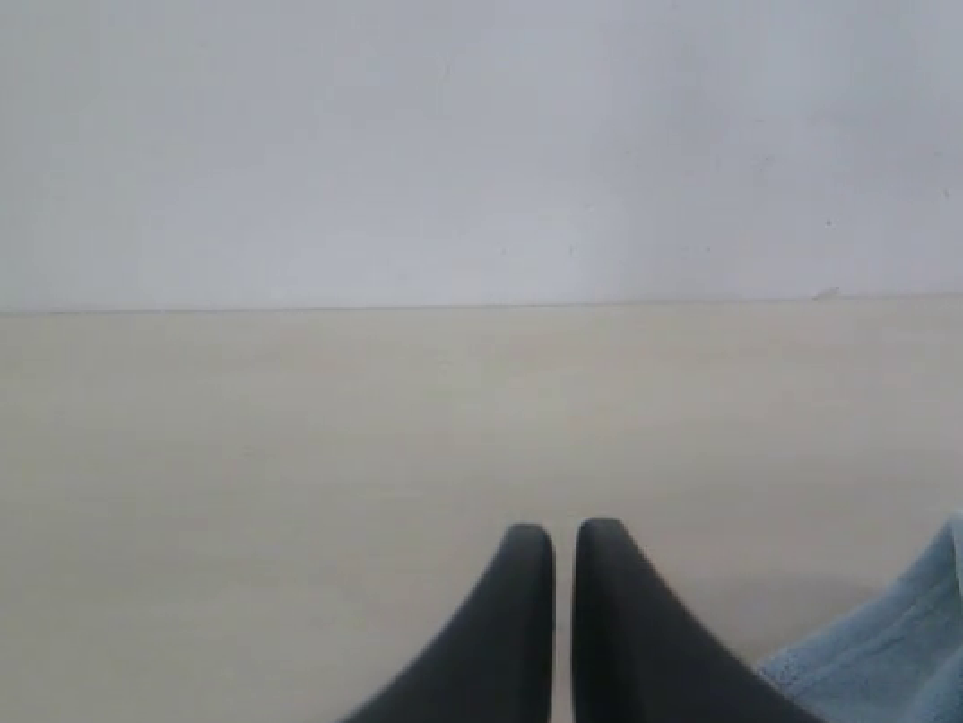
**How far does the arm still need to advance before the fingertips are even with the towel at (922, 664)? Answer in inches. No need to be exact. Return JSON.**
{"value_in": 8}

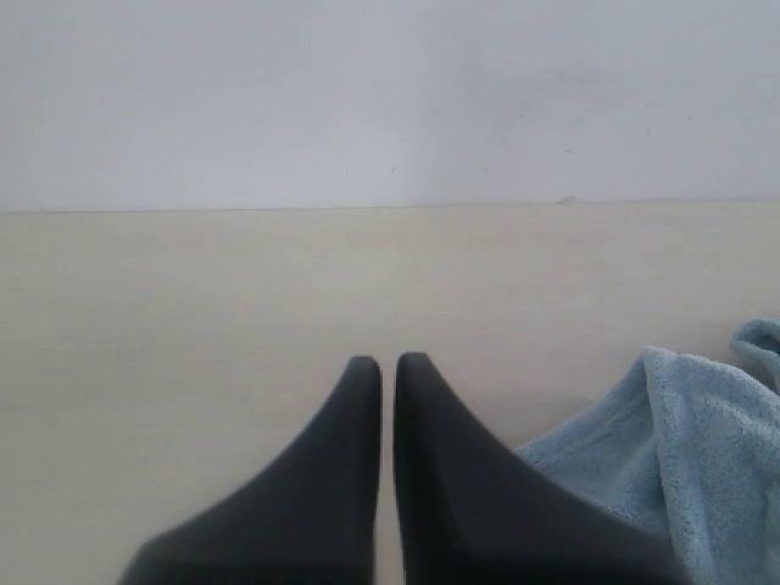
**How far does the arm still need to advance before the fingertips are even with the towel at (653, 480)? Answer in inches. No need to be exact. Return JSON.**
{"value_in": 7}

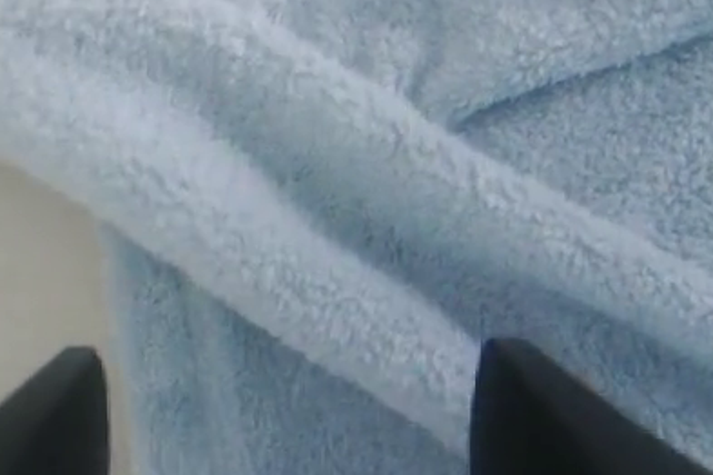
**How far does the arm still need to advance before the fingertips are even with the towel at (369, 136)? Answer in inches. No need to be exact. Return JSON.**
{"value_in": 4}

